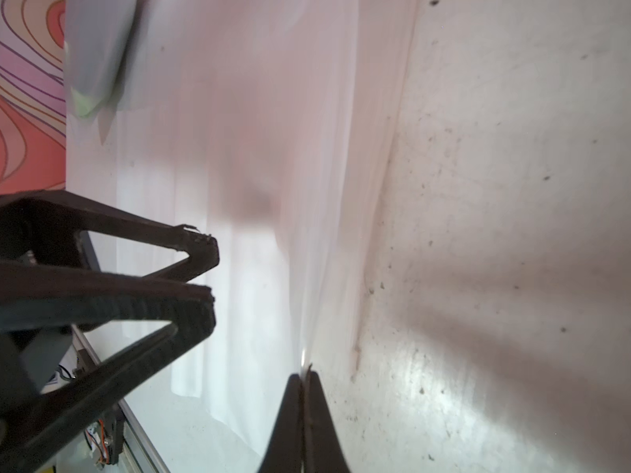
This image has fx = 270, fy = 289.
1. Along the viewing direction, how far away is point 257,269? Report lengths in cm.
17.6
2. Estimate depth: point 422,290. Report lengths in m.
0.117
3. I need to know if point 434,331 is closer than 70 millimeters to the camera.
no
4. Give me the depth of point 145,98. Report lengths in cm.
27.7
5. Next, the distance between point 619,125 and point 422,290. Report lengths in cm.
7.7
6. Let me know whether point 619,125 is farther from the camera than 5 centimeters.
yes
